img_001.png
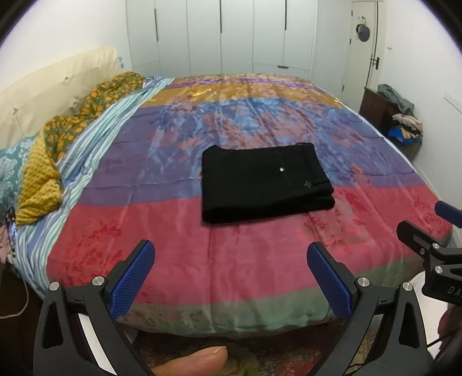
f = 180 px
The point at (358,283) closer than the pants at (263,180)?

yes

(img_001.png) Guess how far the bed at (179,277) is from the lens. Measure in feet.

0.9

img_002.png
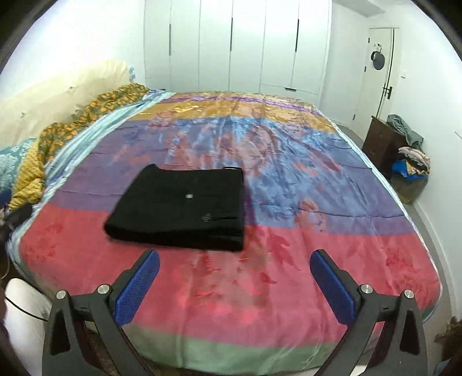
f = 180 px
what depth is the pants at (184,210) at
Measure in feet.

1.1

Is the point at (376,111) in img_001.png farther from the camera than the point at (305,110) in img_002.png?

yes

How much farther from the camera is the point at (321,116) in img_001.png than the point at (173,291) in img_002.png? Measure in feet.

1.6

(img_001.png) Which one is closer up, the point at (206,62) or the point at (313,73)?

point at (206,62)

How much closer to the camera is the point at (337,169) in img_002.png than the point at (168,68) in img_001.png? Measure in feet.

4.3

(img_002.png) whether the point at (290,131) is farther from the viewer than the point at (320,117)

no

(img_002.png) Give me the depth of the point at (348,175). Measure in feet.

1.6

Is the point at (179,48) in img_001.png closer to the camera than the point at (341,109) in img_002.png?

yes

